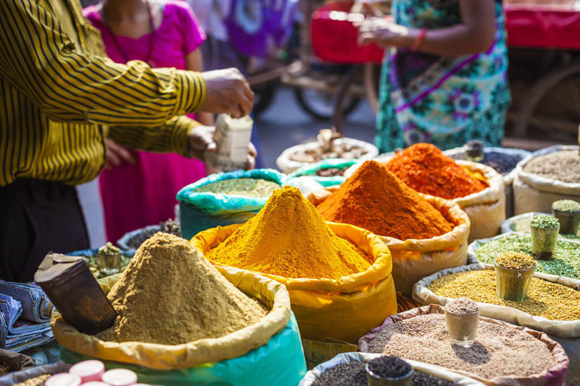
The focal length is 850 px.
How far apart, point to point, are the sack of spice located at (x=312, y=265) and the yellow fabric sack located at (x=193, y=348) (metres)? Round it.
It's about 0.4 metres.
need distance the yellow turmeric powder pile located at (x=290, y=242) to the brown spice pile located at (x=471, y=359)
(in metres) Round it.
That's roughly 0.4 metres.
